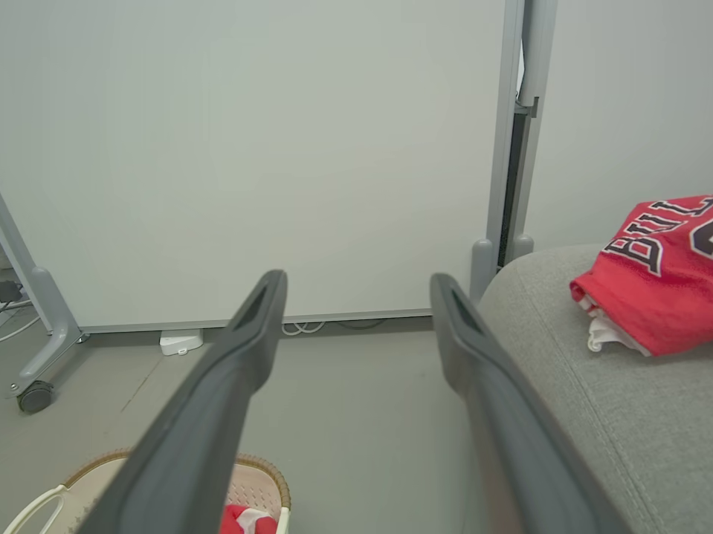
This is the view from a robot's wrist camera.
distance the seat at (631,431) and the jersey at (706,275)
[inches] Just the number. 5
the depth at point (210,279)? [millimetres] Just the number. 785
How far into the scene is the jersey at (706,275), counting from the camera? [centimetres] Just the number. 25
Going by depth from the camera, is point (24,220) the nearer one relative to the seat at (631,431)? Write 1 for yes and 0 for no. 0
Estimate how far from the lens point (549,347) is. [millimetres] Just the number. 326
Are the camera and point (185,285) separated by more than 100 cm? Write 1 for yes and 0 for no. 0
